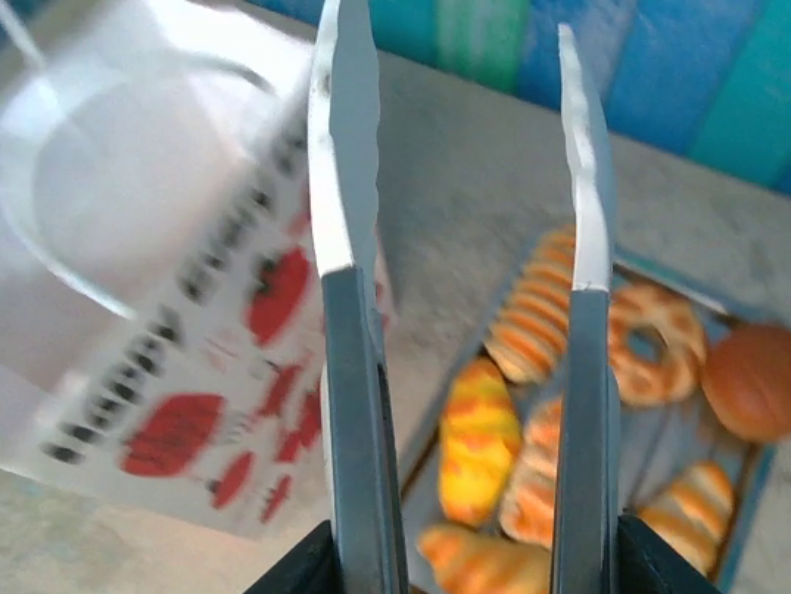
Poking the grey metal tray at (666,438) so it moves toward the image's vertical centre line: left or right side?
Right
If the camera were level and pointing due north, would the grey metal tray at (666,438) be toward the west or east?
East
